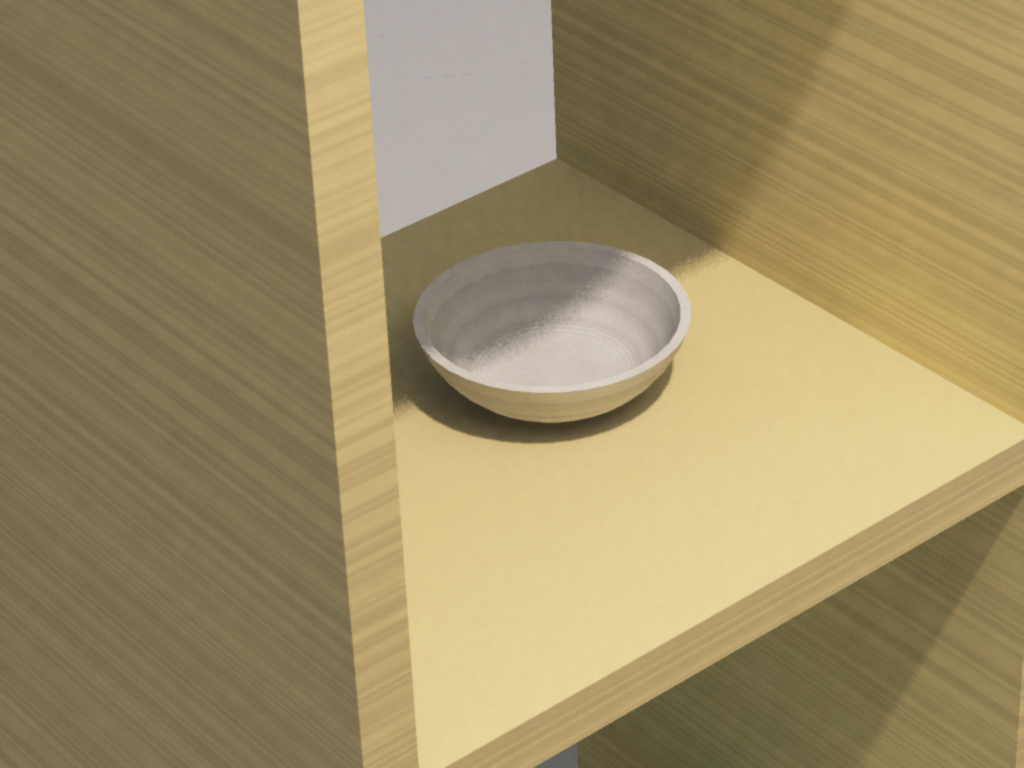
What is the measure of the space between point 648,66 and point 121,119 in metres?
0.28

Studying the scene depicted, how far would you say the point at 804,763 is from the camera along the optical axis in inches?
41.40

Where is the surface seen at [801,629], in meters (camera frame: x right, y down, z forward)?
(0.094, 0.080, 1.022)

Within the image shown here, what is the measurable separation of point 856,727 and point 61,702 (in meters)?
0.27

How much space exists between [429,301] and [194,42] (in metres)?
0.24

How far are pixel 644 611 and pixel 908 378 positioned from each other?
0.434 feet

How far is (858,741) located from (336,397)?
1.224ft

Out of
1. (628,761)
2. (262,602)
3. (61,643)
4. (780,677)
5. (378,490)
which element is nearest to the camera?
(378,490)

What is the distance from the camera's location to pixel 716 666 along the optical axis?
1.07 meters

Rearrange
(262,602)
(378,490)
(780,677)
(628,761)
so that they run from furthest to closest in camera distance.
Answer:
1. (628,761)
2. (780,677)
3. (262,602)
4. (378,490)

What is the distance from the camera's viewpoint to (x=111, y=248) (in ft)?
2.48

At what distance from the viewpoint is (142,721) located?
857 millimetres

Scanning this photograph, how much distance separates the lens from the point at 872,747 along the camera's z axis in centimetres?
101.6

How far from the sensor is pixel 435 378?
92.3cm

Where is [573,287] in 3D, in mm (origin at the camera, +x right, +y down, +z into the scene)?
(18, -29, 936)

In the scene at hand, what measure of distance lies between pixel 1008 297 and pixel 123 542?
255mm

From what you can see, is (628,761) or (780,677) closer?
(780,677)

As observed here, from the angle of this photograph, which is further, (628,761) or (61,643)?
(628,761)

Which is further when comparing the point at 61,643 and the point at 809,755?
the point at 809,755

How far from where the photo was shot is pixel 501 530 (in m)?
0.86

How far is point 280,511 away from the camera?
74.1 cm

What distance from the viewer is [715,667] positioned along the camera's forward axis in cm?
107.2

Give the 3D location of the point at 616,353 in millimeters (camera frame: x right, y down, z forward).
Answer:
(31, -9, 923)
